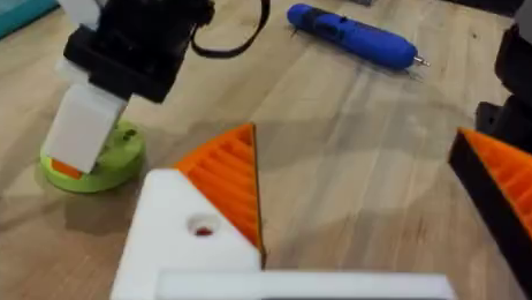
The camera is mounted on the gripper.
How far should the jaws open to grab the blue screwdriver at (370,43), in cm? 4.6 cm, roughly.
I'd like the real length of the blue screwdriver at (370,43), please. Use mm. Around 224 mm long.
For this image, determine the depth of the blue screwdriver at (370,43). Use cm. Roughly 59.1 cm.
